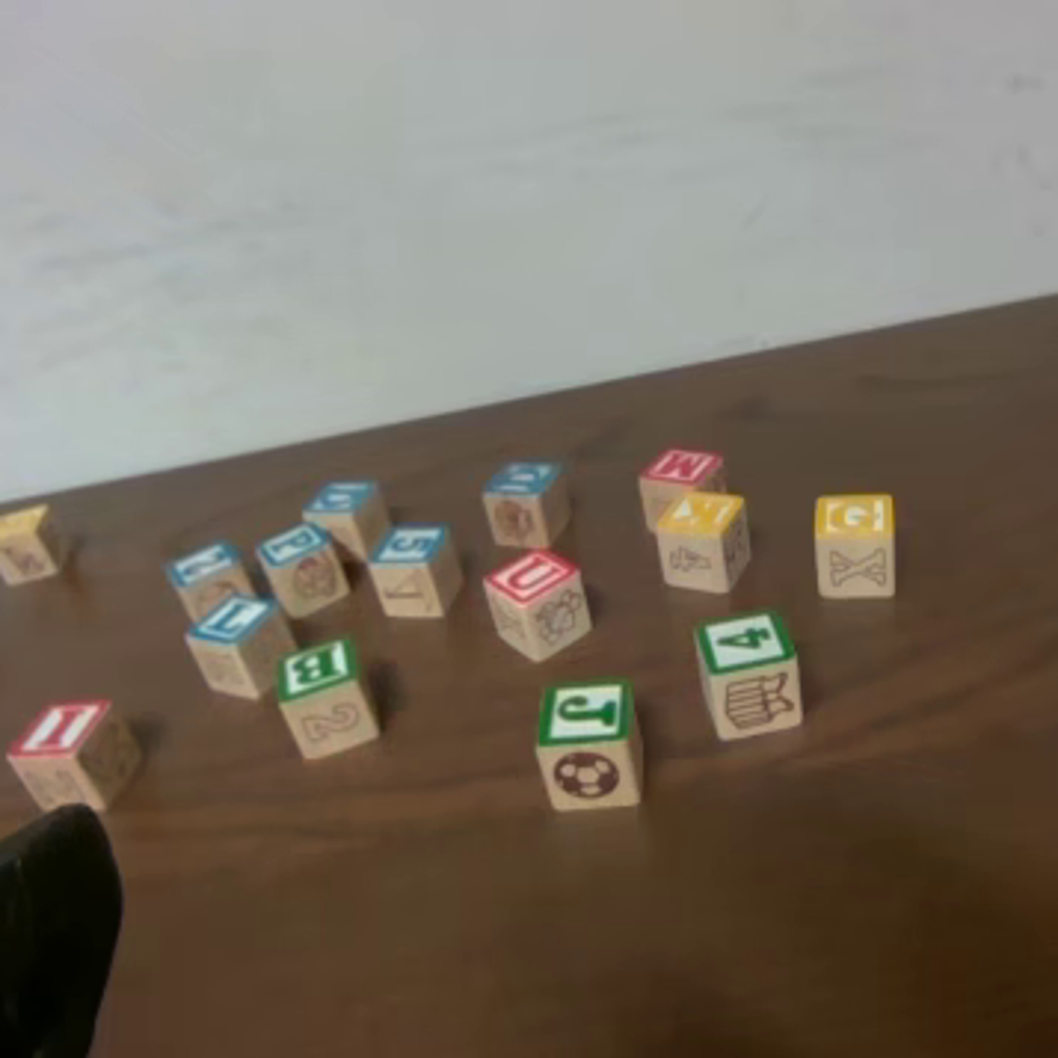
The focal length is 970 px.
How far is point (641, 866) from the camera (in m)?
0.30
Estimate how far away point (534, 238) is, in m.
0.58
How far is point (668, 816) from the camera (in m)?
0.31
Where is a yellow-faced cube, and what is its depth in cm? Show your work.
Pixel: (700, 529)
Edges: (702, 493), (702, 588)
Size in pixels = 588 - 493 = 95 px
Physical size ~ 4.0 cm
Distance from the camera = focal length * physical size / size in pixels = 970 * 4.0 / 95 = 40.8 cm
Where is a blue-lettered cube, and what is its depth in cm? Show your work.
Pixel: (241, 638)
Edges: (200, 669), (288, 625)
Size in pixels = sqrt((288 - 200)**2 + (669 - 625)**2) = 98 px
Physical size ~ 4.1 cm
Distance from the camera = focal length * physical size / size in pixels = 970 * 4.1 / 98 = 40.6 cm
